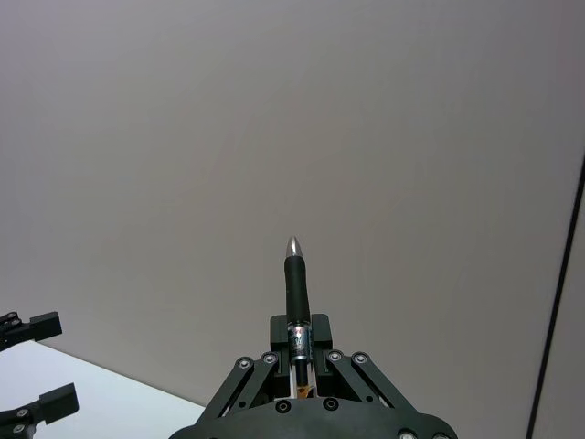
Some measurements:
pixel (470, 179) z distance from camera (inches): 11
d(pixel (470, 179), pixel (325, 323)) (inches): 8
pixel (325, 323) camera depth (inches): 6
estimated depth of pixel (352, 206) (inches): 13
